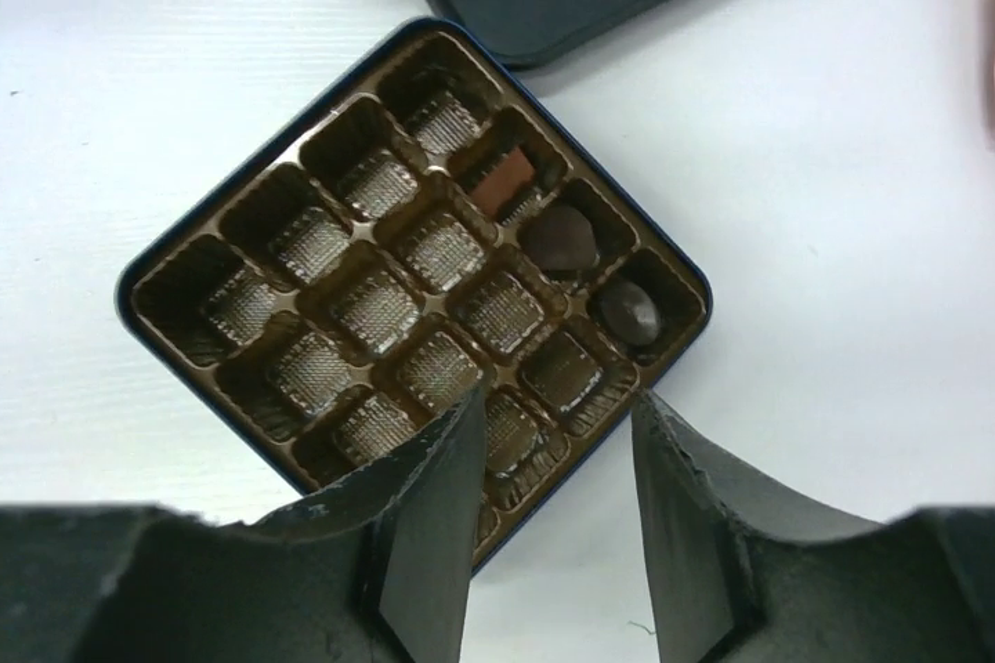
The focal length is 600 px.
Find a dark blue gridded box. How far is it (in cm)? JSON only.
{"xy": [344, 290], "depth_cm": 27.6}
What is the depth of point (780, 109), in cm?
33.1
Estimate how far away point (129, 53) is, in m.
0.286
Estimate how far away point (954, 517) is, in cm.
3.4
